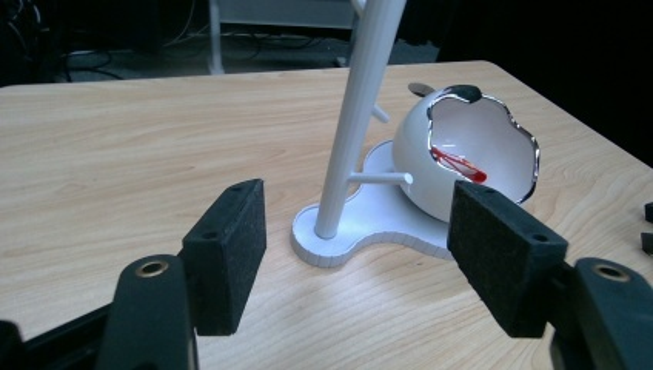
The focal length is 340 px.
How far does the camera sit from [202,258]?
0.070 m

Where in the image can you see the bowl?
[462,145]

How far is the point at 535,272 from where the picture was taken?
0.232 feet

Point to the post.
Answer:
[358, 116]
